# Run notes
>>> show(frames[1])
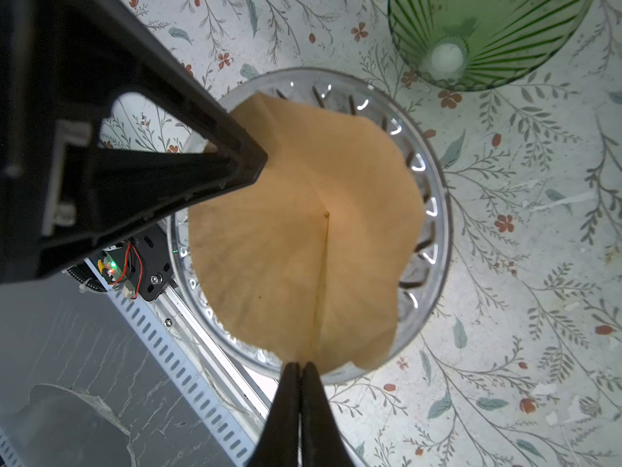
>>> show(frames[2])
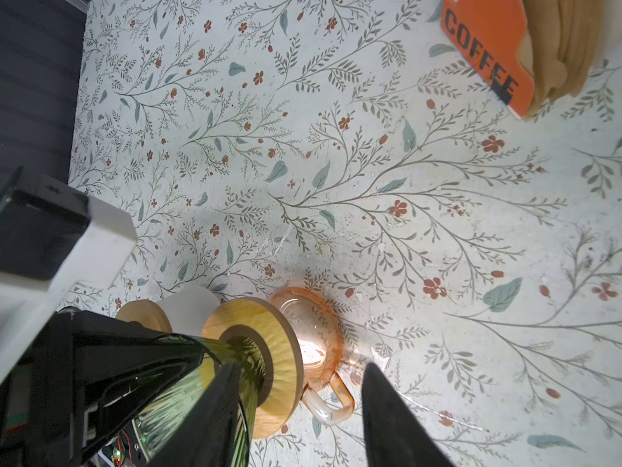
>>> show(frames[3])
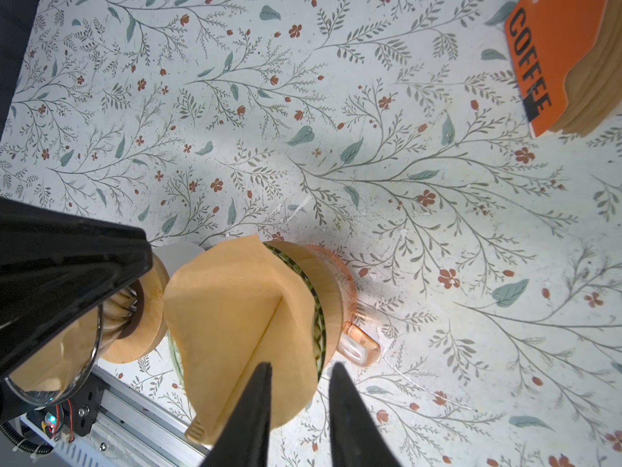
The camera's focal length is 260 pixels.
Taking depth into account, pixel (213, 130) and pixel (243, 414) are 13.1 inches apart.
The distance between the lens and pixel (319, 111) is 11.8 inches.
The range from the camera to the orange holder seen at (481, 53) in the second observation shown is 8.4 inches.
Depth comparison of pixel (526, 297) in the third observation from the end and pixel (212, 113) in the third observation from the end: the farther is pixel (526, 297) in the third observation from the end.
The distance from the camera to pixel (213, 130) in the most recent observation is 13.1 inches.
